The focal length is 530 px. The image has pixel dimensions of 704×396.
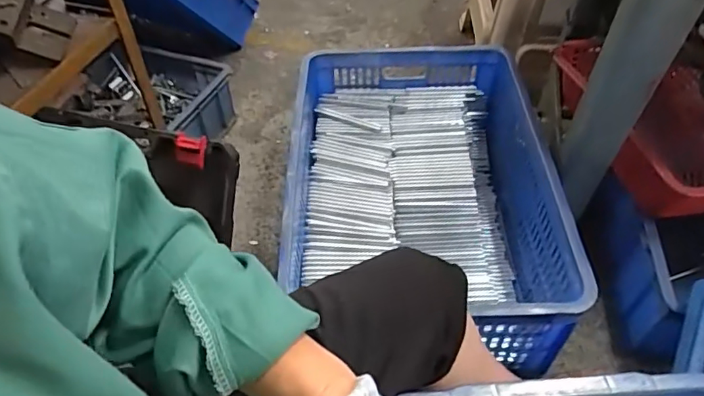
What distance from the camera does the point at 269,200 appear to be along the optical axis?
115.6cm

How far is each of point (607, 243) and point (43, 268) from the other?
0.97 meters

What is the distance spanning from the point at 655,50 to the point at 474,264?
437 millimetres

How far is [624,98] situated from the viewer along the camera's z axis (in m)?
0.73

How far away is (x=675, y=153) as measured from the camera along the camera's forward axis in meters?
1.08

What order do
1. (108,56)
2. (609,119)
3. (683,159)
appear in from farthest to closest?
(108,56) → (683,159) → (609,119)

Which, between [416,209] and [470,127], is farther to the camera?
[470,127]

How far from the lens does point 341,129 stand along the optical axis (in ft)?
3.53

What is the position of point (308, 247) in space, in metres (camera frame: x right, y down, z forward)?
(-0.072, 0.082, 0.870)

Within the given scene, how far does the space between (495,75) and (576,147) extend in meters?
0.36

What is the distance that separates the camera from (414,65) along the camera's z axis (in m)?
1.13

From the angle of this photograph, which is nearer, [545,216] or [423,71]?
[545,216]

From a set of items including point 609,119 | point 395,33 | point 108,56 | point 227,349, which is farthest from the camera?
point 395,33

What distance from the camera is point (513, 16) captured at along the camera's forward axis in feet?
4.14

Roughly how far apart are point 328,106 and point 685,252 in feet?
2.44

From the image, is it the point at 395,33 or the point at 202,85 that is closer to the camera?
the point at 202,85

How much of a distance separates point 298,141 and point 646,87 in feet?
1.84

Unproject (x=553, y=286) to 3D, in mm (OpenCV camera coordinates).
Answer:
(314, 137, 828)

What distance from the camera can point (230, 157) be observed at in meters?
0.85

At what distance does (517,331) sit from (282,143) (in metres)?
0.75

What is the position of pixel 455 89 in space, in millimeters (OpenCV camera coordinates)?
(227, -237, 1155)

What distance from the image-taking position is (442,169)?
1.01 m

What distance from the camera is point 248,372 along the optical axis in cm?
29.6
